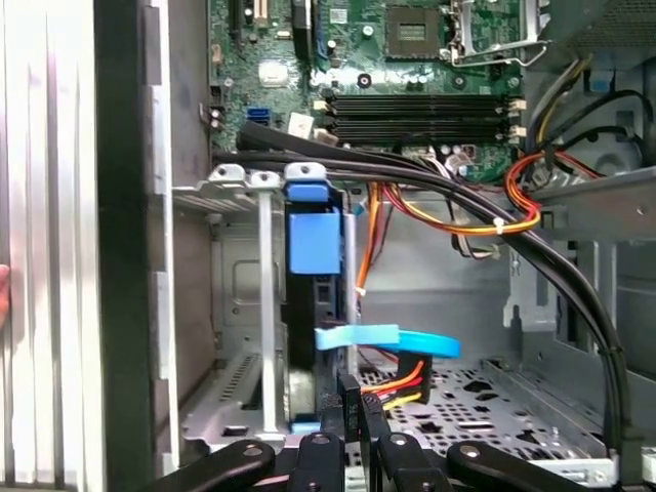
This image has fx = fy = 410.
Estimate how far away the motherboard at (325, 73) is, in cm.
31.7
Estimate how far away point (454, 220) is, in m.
0.272
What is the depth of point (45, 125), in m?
0.330
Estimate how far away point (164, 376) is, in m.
0.167
